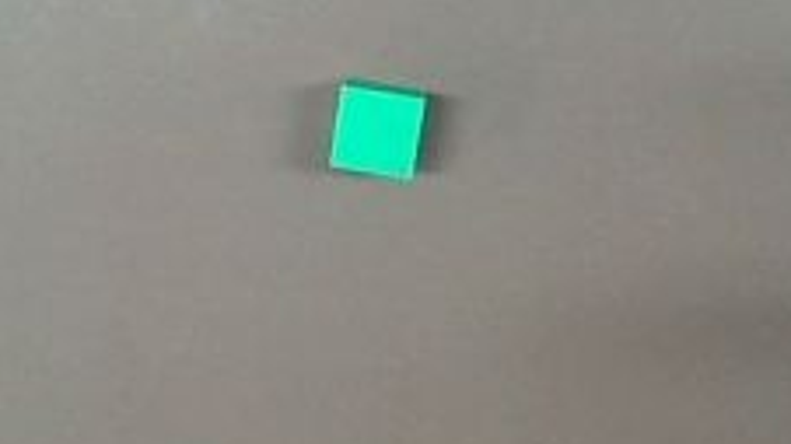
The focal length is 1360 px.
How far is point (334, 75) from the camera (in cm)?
59.0
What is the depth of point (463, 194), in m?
0.600
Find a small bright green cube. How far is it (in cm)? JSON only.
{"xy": [376, 120], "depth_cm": 56.9}
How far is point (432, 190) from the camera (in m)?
0.600
